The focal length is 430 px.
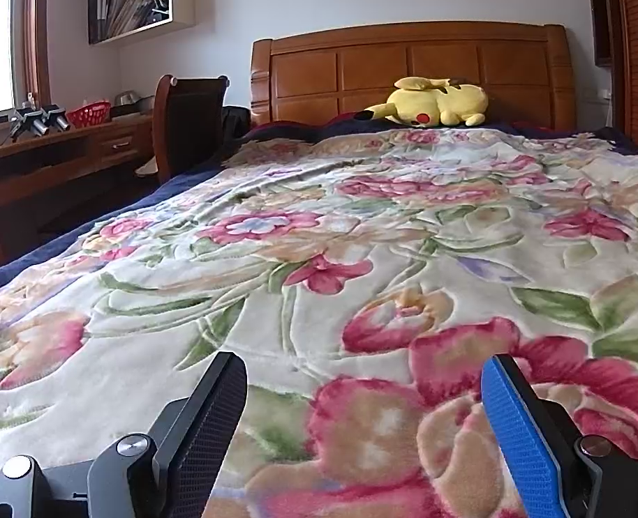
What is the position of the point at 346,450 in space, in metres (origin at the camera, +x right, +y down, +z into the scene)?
(0.016, 0.124, 0.258)

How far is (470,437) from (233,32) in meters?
2.081

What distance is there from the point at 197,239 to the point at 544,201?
621 millimetres

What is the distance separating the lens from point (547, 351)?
0.319m

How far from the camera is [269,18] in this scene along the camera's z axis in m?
1.788

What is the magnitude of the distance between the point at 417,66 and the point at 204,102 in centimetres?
87.9

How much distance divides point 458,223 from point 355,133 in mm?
977

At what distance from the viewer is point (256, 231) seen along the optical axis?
729 mm

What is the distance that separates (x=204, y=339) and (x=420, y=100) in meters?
1.358

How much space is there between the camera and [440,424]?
0.267 metres

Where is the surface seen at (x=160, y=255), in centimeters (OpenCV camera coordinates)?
(-25.7, -0.5, 66.1)

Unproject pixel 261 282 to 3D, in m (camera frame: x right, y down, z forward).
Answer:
(-0.071, 0.029, 0.529)

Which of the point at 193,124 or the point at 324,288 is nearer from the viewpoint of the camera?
the point at 324,288

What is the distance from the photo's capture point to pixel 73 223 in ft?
4.576

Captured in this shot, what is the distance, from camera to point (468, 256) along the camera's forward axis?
53.0 centimetres

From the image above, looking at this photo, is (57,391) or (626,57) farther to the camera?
(626,57)

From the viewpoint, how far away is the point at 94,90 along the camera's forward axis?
6.132ft

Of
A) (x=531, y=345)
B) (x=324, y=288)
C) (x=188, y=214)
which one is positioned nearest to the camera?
(x=531, y=345)

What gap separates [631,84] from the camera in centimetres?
110.4

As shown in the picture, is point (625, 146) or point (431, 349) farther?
point (625, 146)

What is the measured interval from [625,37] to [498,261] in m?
1.270

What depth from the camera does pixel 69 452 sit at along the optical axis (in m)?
0.270

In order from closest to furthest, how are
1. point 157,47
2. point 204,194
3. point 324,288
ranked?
point 324,288
point 204,194
point 157,47
